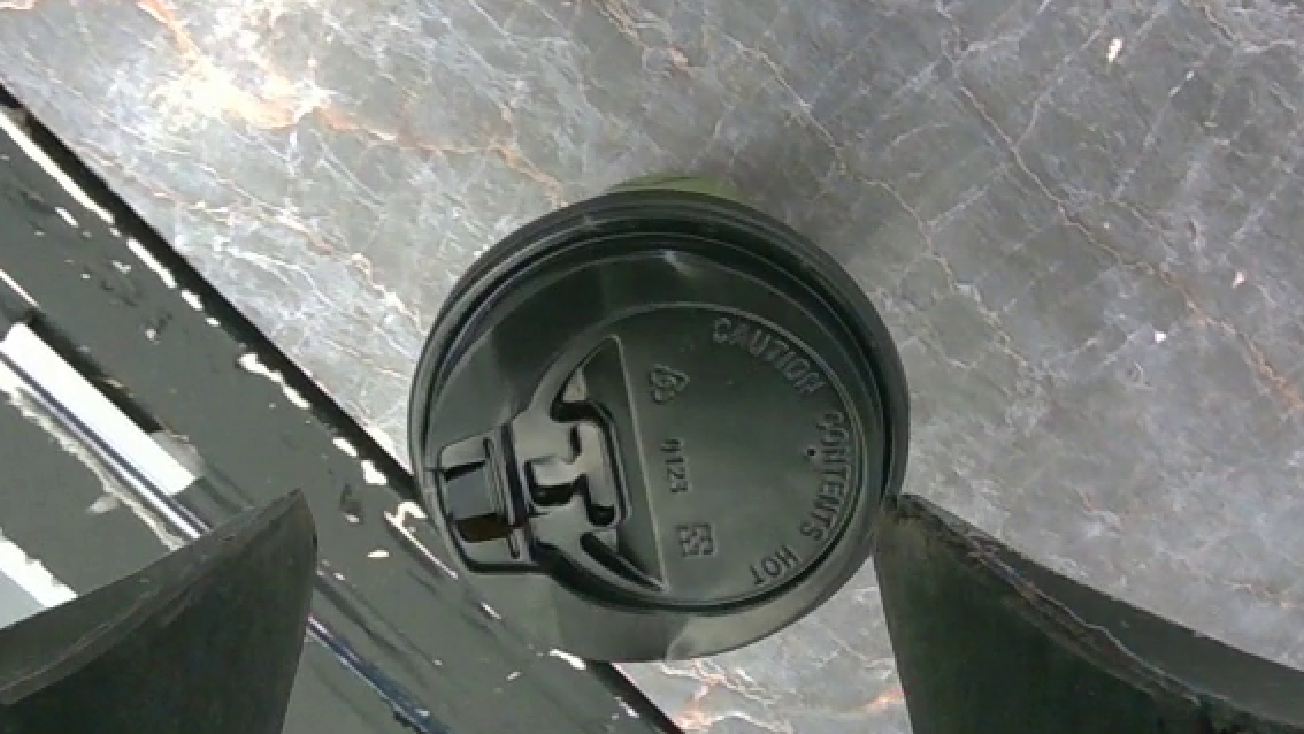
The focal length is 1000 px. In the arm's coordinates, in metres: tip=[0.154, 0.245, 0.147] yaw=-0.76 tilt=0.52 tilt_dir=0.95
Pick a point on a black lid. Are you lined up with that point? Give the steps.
Black lid: pixel (658, 399)
Spot straight below the gripper: (604, 446)
Offset right in the picture ~ 0.009 m
Offset up in the picture ~ 0.009 m
Picture right, in the arm's axes = (cos(yaw), sin(yaw)) = (cos(-0.76), sin(-0.76)) = (0.725, -0.689)
Picture up, in the arm's axes = (-sin(yaw), cos(yaw)) = (0.689, 0.725)
Move = offset right * picture right + offset up * picture up = 0.009 * (0.725, -0.689) + 0.009 * (0.689, 0.725) = (0.013, 0.000) m
New position = tip + move = (0.154, 0.245) + (0.013, 0.000) = (0.167, 0.245) m
Distance to move = sqrt(0.013**2 + 0.000**2) = 0.013 m
Lined up (within 0.02 m)? 0.013 < 0.02, so yes
